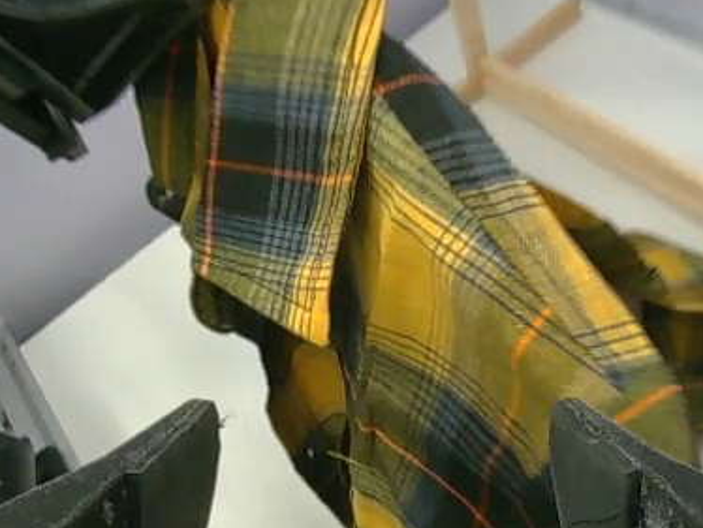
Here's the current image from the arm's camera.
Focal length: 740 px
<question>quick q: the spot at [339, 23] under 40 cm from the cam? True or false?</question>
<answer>true</answer>
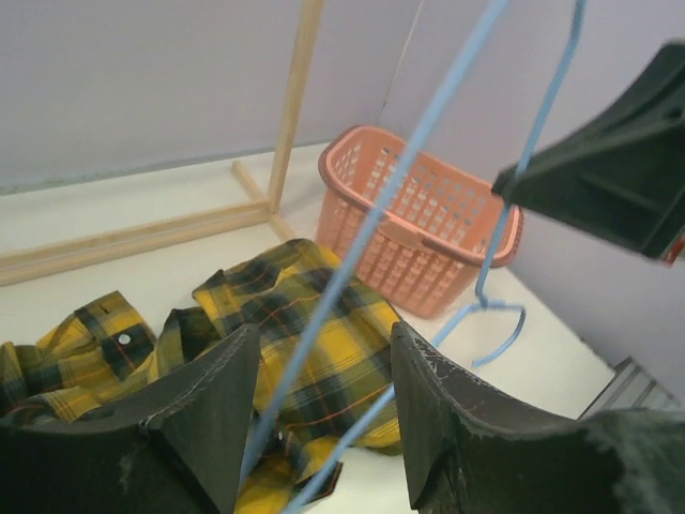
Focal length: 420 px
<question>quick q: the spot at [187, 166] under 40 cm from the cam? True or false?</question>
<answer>false</answer>
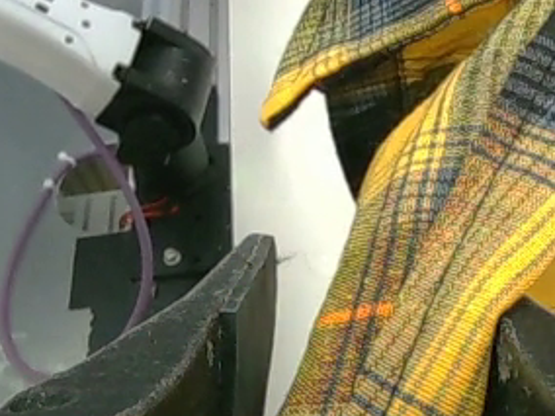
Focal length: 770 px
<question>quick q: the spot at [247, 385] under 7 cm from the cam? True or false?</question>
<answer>false</answer>
